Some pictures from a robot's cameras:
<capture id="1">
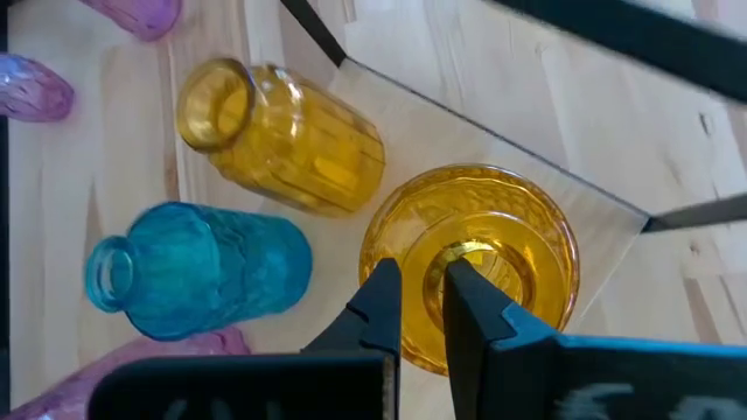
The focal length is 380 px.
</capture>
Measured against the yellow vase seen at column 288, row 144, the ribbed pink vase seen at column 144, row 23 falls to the left in the image.
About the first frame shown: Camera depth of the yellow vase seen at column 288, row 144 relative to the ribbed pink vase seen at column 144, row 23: closer.
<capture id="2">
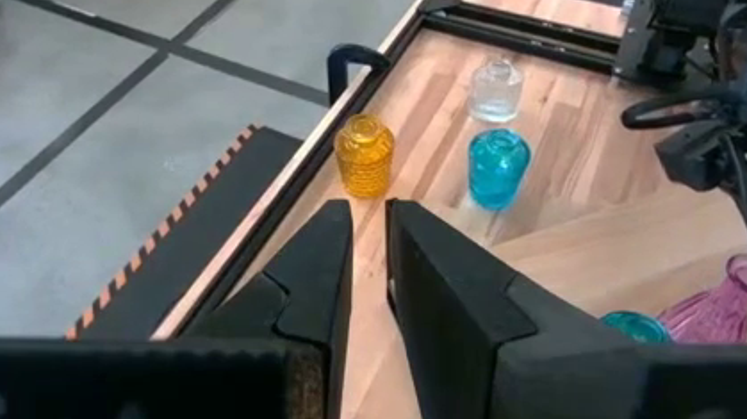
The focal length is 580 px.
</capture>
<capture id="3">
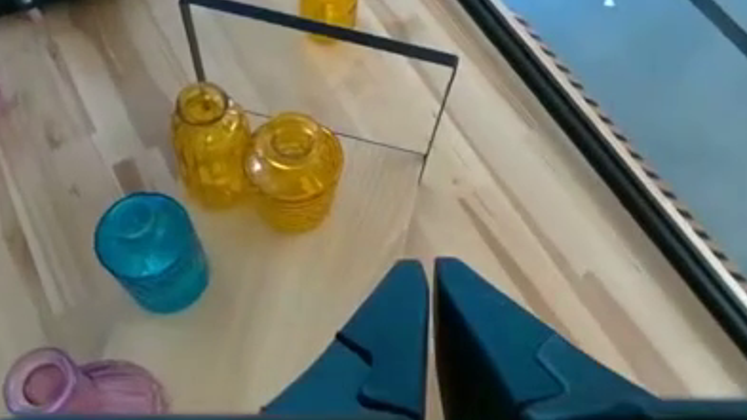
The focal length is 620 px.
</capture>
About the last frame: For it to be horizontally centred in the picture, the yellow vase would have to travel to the right.
